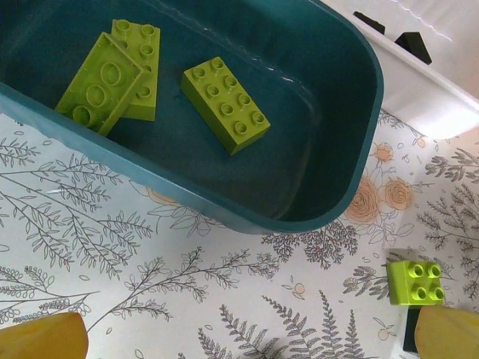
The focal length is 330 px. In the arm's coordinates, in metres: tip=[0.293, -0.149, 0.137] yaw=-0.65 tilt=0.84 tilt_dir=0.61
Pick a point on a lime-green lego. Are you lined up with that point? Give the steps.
Lime-green lego: pixel (210, 84)
Spot straight below the gripper: (185, 325)
Error right in the picture ≈ 0.005 m
Error up in the picture ≈ 0.156 m
Picture right, in the arm's axes = (cos(yaw), sin(yaw)) = (cos(-0.65), sin(-0.65)) = (0.796, -0.605)
Picture up, in the arm's axes = (-sin(yaw), cos(yaw)) = (0.605, 0.796)
Move = error right × picture right + error up × picture up = 0.005 × (0.796, -0.605) + 0.156 × (0.605, 0.796) = (0.098, 0.121) m
Goal = tip + move = (0.293, -0.149) + (0.098, 0.121) = (0.391, -0.028) m
Length of the move = √(0.098² + 0.121²) = 0.156 m
Lined up (within 0.02 m)? 0.156 ≥ 0.02, so no
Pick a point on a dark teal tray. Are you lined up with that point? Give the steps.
Dark teal tray: pixel (306, 66)
Spot straight below the gripper: (185, 325)
Error right in the picture ≈ 0.080 m
Error up in the picture ≈ 0.189 m
Picture right, in the arm's axes = (cos(yaw), sin(yaw)) = (cos(-0.65), sin(-0.65)) = (0.796, -0.605)
Picture up, in the arm's axes = (-sin(yaw), cos(yaw)) = (0.605, 0.796)
Move = error right × picture right + error up × picture up = 0.080 × (0.796, -0.605) + 0.189 × (0.605, 0.796) = (0.178, 0.102) m
Goal = tip + move = (0.293, -0.149) + (0.178, 0.102) = (0.471, -0.047) m
Length of the move = √(0.178² + 0.102²) = 0.205 m
Lined up (within 0.02 m)? 0.205 ≥ 0.02, so no
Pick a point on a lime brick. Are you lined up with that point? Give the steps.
Lime brick: pixel (109, 78)
Spot straight below the gripper: (185, 325)
Error right in the picture ≈ -0.058 m
Error up in the picture ≈ 0.137 m
Picture right, in the arm's axes = (cos(yaw), sin(yaw)) = (cos(-0.65), sin(-0.65)) = (0.796, -0.605)
Picture up, in the arm's axes = (-sin(yaw), cos(yaw)) = (0.605, 0.796)
Move = error right × picture right + error up × picture up = -0.058 × (0.796, -0.605) + 0.137 × (0.605, 0.796) = (0.037, 0.144) m
Goal = tip + move = (0.293, -0.149) + (0.037, 0.144) = (0.330, -0.005) m
Length of the move = √(0.037² + 0.144²) = 0.149 m
Lined up (within 0.02 m)? 0.149 ≥ 0.02, so no
